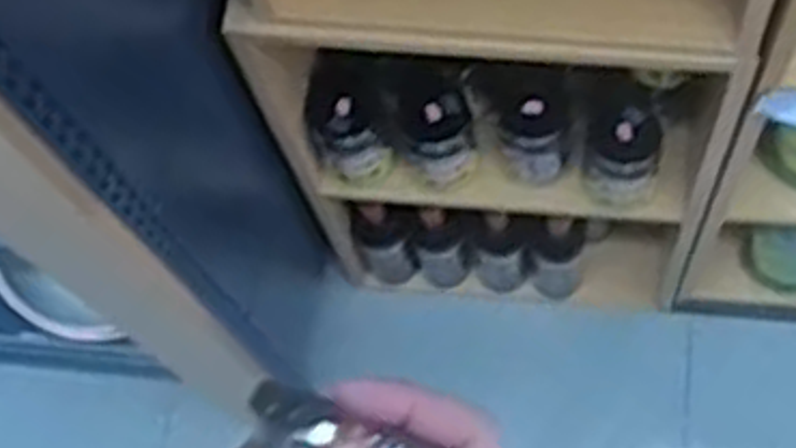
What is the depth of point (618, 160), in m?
1.112
